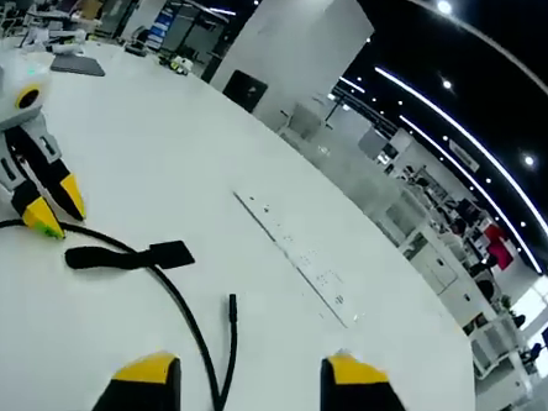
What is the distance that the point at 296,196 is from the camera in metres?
0.64

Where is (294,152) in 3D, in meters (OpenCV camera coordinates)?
(0.088, -0.224, 1.082)

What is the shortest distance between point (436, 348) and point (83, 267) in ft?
2.24

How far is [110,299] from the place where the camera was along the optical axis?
18.0 centimetres

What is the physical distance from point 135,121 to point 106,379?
50.3 cm

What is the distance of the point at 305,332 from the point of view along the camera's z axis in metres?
0.29

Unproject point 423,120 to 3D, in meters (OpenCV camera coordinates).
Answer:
(3.474, -2.028, 5.066)

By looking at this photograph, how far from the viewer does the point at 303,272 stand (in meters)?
0.39

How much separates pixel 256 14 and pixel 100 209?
11.605 feet

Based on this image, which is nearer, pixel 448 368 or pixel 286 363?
pixel 286 363

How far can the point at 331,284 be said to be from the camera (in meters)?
0.41

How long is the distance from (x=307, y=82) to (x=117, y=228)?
3.21 meters

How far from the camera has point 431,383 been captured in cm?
34.0

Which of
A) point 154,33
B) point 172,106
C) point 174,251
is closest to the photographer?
point 174,251

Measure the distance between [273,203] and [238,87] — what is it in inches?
101.38

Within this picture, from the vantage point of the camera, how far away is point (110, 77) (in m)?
0.66

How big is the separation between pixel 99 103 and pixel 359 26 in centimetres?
353.2

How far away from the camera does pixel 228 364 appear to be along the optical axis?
19.0cm

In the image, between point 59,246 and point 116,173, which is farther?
point 116,173

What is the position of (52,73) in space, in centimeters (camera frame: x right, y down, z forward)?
(-60.0, -40.4, 46.0)

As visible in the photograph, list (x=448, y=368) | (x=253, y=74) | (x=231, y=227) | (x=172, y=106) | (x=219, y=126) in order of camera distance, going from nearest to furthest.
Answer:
1. (x=231, y=227)
2. (x=448, y=368)
3. (x=172, y=106)
4. (x=219, y=126)
5. (x=253, y=74)

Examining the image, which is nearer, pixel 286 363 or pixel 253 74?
pixel 286 363

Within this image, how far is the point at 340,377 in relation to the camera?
76 mm
